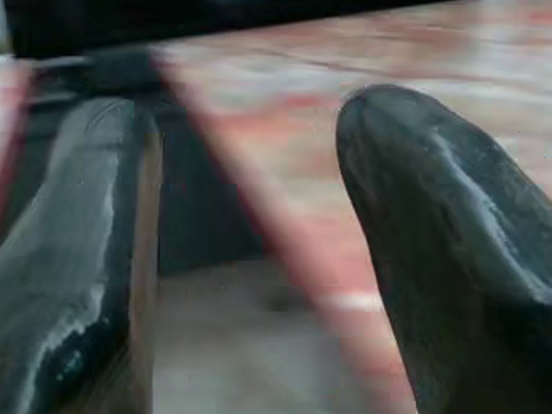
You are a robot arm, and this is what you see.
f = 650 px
Comparing how far point 490,149 and point 205,55 are from the camera, the farther is point 205,55.
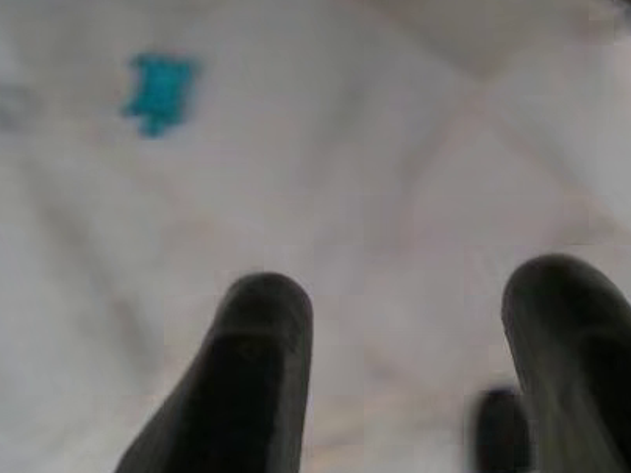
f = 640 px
Comparing how far point 383,32 and point 378,272 are from the camera, the farther is point 383,32.
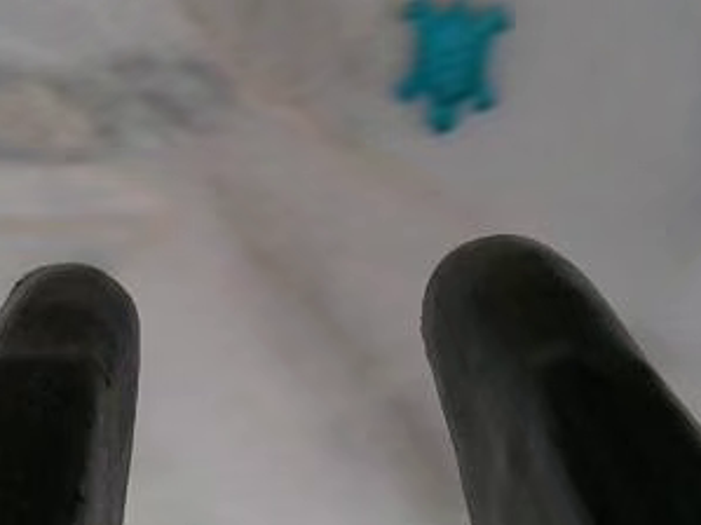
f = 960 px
Comparing how far point 57,373 and point 301,92 are from the camera, the farther is point 301,92.
